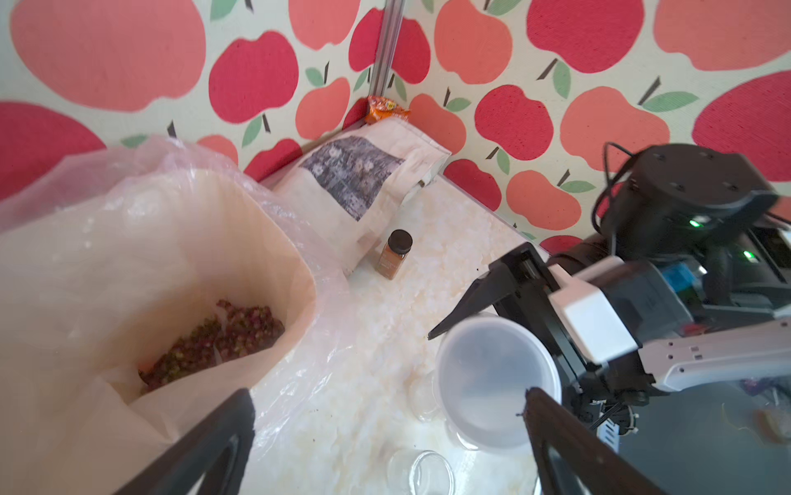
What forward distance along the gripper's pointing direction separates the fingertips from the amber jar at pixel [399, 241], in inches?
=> 15 inches
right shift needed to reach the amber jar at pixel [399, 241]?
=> yep
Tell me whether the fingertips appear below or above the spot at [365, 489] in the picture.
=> above
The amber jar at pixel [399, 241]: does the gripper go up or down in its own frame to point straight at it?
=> down
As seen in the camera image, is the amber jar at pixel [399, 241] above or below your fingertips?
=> above
